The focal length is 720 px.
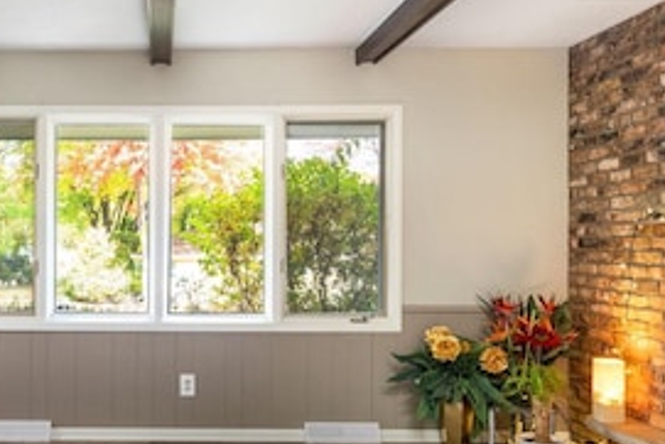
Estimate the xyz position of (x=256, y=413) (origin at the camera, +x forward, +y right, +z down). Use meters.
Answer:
(4.57, -0.50, 1.22)

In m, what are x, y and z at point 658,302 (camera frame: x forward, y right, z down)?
(4.22, 1.62, 0.42)

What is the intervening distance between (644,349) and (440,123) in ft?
5.61

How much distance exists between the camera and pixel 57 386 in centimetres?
429

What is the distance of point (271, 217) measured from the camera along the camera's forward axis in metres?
4.70

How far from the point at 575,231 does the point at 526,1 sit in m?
1.61

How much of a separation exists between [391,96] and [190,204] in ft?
4.78

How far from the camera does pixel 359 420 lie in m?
4.69

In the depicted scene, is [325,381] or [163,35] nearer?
[163,35]

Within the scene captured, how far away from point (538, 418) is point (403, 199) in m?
1.48

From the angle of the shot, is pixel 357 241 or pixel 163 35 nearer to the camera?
pixel 163 35

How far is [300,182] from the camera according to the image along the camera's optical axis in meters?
4.80

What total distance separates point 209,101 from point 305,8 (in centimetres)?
102

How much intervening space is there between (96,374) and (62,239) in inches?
35.8

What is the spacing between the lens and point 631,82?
4444 millimetres

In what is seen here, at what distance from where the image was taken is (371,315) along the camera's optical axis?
4838mm

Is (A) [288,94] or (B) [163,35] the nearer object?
(B) [163,35]

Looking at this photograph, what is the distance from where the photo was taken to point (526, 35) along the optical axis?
4.67 m

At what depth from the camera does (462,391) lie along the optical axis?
453 centimetres

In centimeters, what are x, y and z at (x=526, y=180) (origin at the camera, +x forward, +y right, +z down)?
(499, 116, -26)

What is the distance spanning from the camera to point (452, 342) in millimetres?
4543
